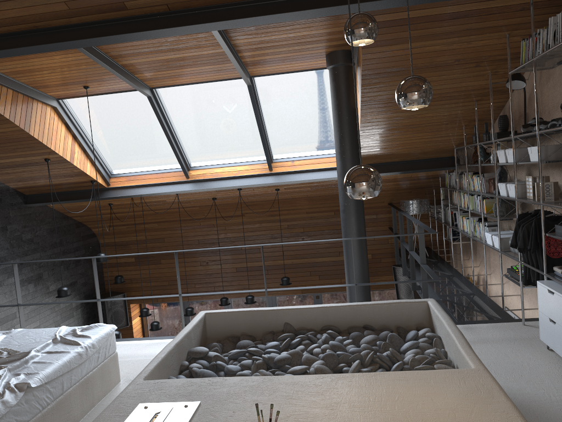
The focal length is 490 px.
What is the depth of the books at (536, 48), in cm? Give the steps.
Endpoints: (543, 32), (526, 60)
Physical span ≈ 27.9 cm
Span in pixels = √((543 − 526)² + (60 − 32)²) = 33 px
Depth = focal length × physical span / span in pixels = 490 × 27.9 / 33 = 414.3 cm
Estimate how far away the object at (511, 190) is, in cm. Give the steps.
Endpoints: (498, 188), (528, 186)
Physical span ≈ 30.5 cm
Span in pixels = √((528 − 498)² + (188 − 186)²) = 30 px
Depth = focal length × physical span / span in pixels = 490 × 30.5 / 30 = 498.2 cm
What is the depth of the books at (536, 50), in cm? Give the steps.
Endpoints: (530, 36), (530, 60)
Physical span ≈ 20.3 cm
Span in pixels = 60 − 36 = 24 px
Depth = focal length × physical span / span in pixels = 490 × 20.3 / 24 = 414.5 cm
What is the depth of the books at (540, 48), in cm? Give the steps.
Endpoints: (546, 37), (535, 56)
Physical span ≈ 18.7 cm
Span in pixels = √((546 − 535)² + (56 − 37)²) = 22 px
Depth = focal length × physical span / span in pixels = 490 × 18.7 / 22 = 416.5 cm
